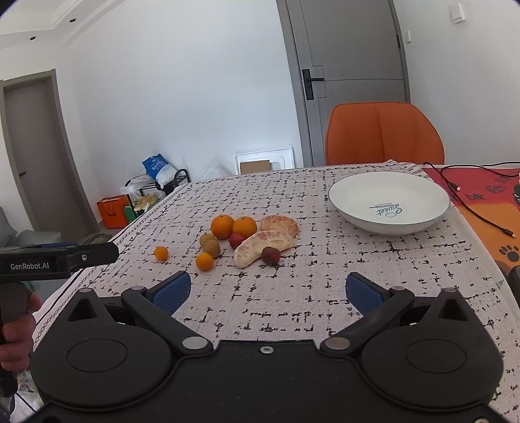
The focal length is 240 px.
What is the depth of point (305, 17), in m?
1.325
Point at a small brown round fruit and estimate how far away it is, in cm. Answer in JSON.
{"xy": [206, 237], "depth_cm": 36.7}
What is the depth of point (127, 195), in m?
2.106
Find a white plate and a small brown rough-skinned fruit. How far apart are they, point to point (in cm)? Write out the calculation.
White plate: at (383, 203), depth ~ 39.6 cm
Small brown rough-skinned fruit: at (271, 256), depth ~ 30.9 cm
Offset in the image plane ~ 21.3 cm
Depth offset = 39.6 - 30.9 = 8.7 cm
Total distance = sqrt(offset in the image plane**2 + depth offset**2) = sqrt(21.3**2 + 8.7**2) = 23.0 cm
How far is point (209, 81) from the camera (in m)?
1.689
